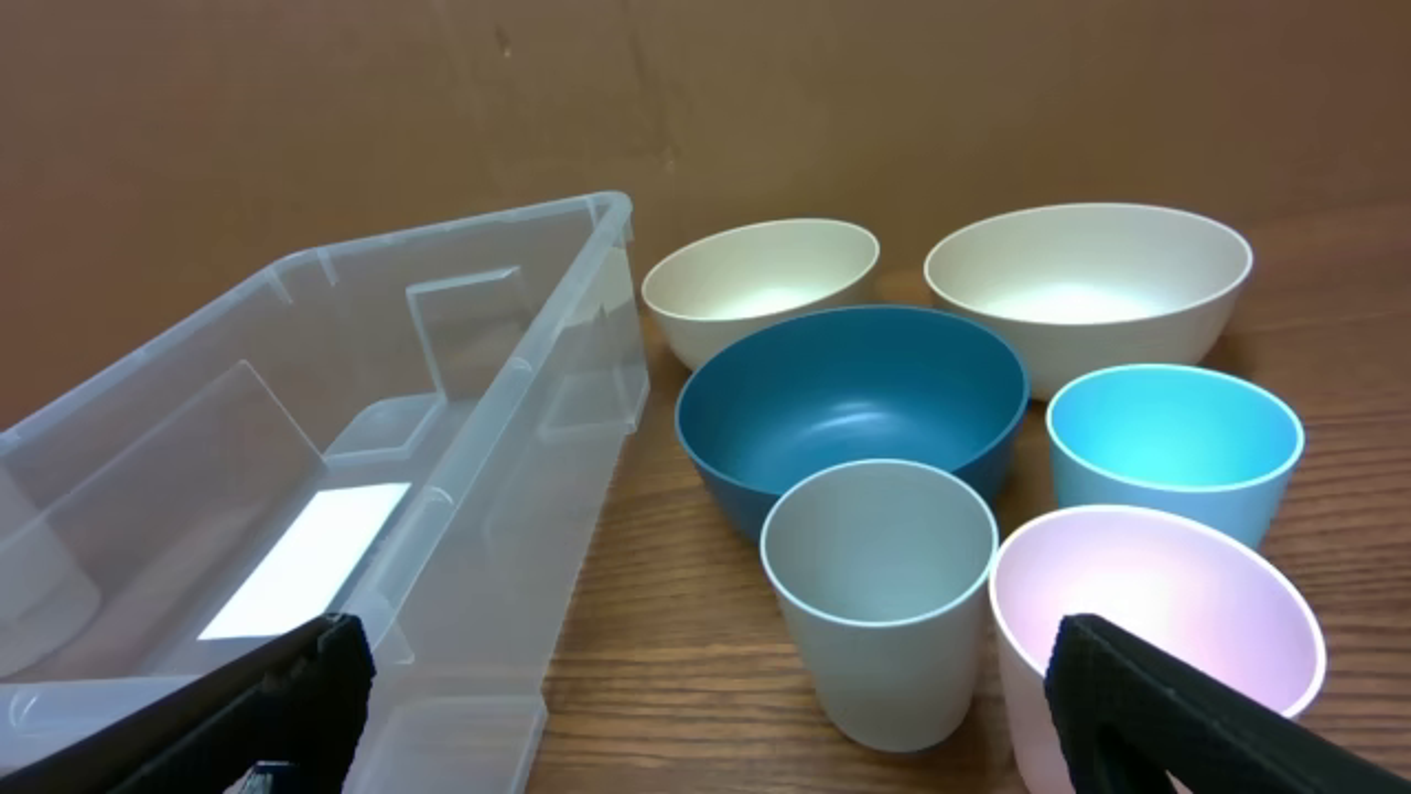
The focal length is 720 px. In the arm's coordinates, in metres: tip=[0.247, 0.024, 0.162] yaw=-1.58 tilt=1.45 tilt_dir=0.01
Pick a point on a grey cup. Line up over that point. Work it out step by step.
Grey cup: at (880, 596)
Going straight down, the gripper lands: below the picture
Gap right in the picture ~ 0.042 m
Gap up in the picture ~ 0.135 m
Picture right, in the arm's axes = (cos(yaw), sin(yaw)) = (cos(-1.58), sin(-1.58)) = (-0.009, -1.000)
Picture up, in the arm's axes = (-sin(yaw), cos(yaw)) = (1.000, -0.009)
Move = gap right * picture right + gap up * picture up = 0.042 * (-0.009, -1.000) + 0.135 * (1.000, -0.009) = (0.135, -0.043) m
New position = tip + move = (0.247, 0.024) + (0.135, -0.043) = (0.382, -0.019) m
Length of the move = sqrt(0.135**2 + (-0.043)**2) = 0.142 m
Lined up already (within 0.02 m)? 0.142 >= 0.02, so no
